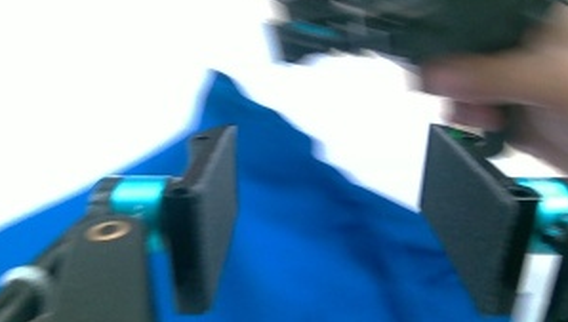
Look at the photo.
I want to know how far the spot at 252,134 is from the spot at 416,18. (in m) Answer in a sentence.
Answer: A straight line from the spot at 252,134 to the spot at 416,18 would be 0.125 meters long.
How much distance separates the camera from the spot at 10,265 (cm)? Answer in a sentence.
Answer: Along the camera's viewing axis, the spot at 10,265 is 17.0 centimeters out.
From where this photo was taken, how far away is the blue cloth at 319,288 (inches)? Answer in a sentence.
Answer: Measured from the camera, the blue cloth at 319,288 is 8.0 inches away.
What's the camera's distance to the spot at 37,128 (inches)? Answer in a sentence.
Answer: In camera coordinates, the spot at 37,128 has a depth of 9.1 inches.
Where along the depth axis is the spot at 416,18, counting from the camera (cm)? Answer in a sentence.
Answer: Measured from the camera, the spot at 416,18 is 17.8 centimeters away.
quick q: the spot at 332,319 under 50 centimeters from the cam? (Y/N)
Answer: Y
